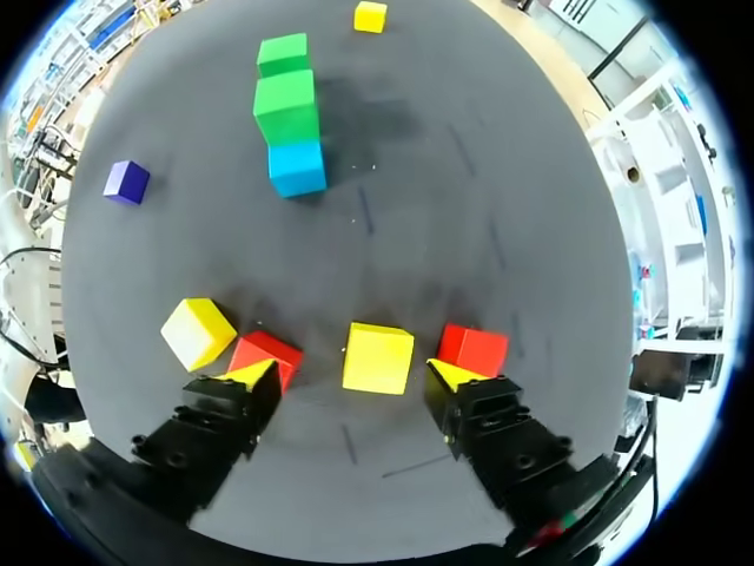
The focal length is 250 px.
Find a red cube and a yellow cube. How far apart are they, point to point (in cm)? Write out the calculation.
Red cube: at (475, 350), depth ≈ 11.2 cm
Yellow cube: at (378, 353), depth ≈ 11.1 cm
Difference across the image ≈ 5.0 cm
Depth difference = 11.2 − 11.1 = 0.1 cm
Straight-line distance = √(difference across the image² + depth difference²) = √(5.0² + 0.1²) = 5.0 cm
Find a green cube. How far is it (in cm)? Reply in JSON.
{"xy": [286, 114], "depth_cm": 9.6}
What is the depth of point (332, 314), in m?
0.142
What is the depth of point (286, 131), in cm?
10.9
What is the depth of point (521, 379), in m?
0.142
